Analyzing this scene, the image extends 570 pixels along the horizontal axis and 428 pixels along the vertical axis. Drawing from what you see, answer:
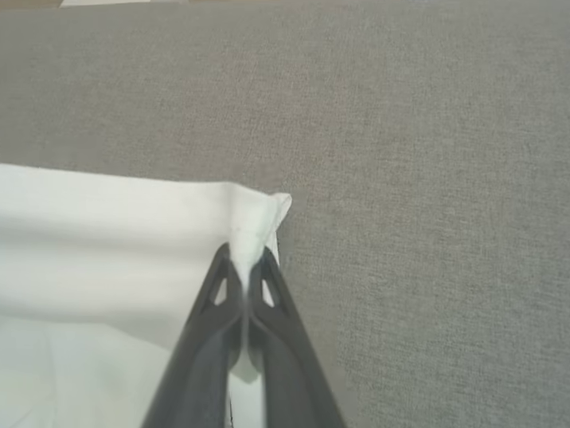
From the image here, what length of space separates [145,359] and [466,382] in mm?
153

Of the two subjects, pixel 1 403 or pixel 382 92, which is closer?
pixel 1 403

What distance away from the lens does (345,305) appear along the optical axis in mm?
216

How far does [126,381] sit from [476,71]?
294 mm

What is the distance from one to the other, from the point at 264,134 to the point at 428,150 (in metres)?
0.104

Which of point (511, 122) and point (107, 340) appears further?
point (511, 122)

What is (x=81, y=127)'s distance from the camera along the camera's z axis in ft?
0.951

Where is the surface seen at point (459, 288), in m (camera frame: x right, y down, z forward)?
(0.090, 0.039, 0.218)

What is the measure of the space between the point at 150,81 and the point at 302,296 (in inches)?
8.37

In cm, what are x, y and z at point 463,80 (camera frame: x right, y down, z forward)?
(12.0, -9.0, 28.4)

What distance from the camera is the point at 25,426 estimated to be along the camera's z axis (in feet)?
0.598

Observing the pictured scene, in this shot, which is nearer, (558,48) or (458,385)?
(458,385)

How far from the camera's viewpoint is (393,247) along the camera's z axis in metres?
0.229

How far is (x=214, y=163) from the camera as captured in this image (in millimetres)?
263

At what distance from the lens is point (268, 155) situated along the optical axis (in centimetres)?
26.4

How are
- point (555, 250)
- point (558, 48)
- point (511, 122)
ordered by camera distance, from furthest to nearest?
point (558, 48), point (511, 122), point (555, 250)

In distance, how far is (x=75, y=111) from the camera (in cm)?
29.9

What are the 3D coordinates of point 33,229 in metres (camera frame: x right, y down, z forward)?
(-0.101, 0.006, 0.146)

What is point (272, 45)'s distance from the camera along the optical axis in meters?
0.317

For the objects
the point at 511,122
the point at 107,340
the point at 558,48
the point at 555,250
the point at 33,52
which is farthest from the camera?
the point at 33,52

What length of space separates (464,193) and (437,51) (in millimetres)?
121

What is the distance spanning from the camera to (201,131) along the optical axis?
0.277 m

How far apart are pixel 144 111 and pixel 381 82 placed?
17.5cm
